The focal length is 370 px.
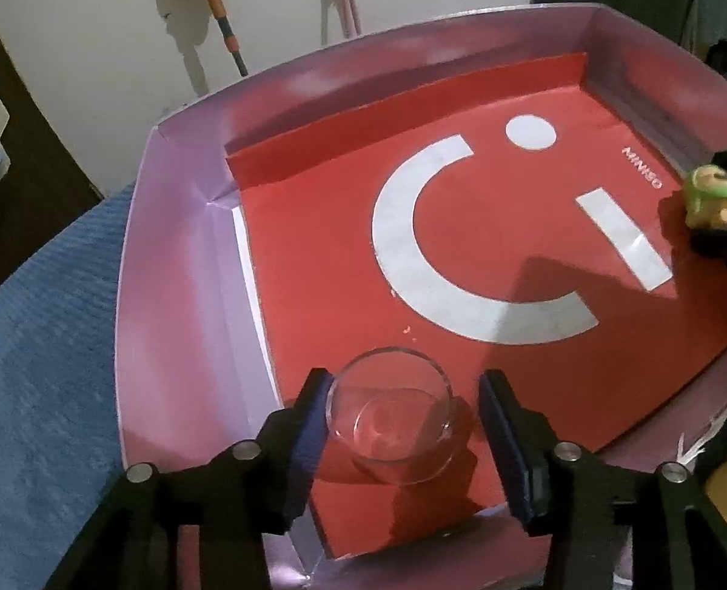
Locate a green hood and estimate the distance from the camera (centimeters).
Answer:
(720,193), 11.3 centimeters

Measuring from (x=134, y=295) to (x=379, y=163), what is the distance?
0.149 m

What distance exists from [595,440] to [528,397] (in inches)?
1.30

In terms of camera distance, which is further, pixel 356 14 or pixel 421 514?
pixel 356 14

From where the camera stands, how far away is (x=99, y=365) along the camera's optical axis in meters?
0.181

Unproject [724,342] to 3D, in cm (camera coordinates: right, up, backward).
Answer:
(16.7, -2.5, -11.3)

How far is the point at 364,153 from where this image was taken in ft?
0.694

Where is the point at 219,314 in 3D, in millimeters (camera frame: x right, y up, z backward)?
(-70, -9, -172)

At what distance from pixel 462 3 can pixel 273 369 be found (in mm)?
1413

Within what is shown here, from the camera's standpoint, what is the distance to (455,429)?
0.428ft

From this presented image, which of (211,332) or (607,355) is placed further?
(211,332)

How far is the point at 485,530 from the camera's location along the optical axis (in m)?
0.107

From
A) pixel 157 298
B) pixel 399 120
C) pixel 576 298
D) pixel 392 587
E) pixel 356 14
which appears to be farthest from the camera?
pixel 356 14

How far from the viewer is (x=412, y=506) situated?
118 mm

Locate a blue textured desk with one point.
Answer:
(31,381)

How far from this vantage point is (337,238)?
0.187 metres

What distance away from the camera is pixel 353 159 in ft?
0.692

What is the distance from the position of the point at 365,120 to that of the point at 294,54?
1.091m

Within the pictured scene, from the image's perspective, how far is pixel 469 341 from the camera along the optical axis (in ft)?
0.485
